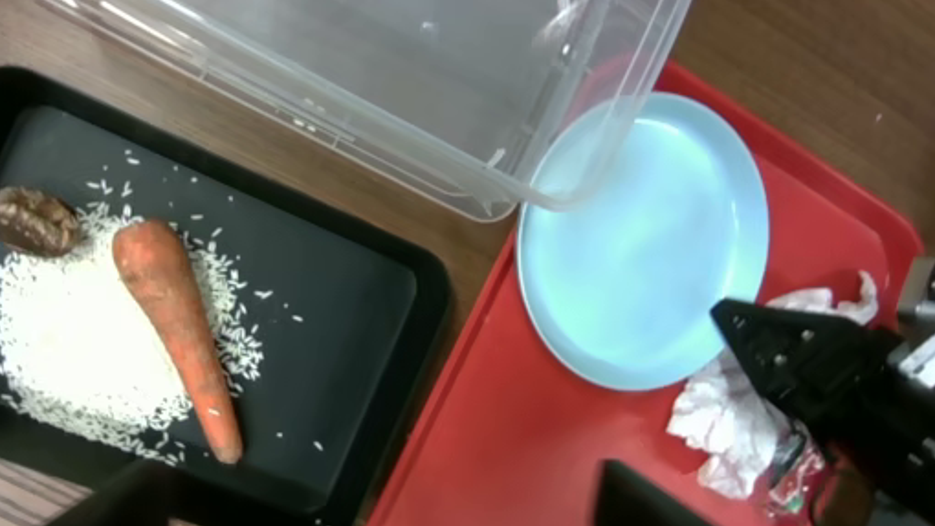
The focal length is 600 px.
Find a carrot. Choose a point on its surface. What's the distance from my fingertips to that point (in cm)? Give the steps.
Where the fingertips would meet: at (380, 490), depth ≈ 9.5 cm
Carrot: at (151, 257), depth ≈ 30.3 cm
Forward = object depth - fingertip depth = 30.3 - 9.5 = 20.8 cm
Right of the fingertips ≈ -11.9 cm
Down from the fingertips ≈ -4.5 cm
Total distance = √(forward² + right² + down²) = √(20.8² + (-11.9)² + (-4.5)²) = 24.4 cm
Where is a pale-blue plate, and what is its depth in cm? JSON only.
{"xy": [631, 261], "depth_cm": 39.2}
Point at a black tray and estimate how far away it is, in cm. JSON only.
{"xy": [32, 134], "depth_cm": 32.6}
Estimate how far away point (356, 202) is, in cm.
36.2
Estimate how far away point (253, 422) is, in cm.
35.5
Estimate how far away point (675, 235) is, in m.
0.40
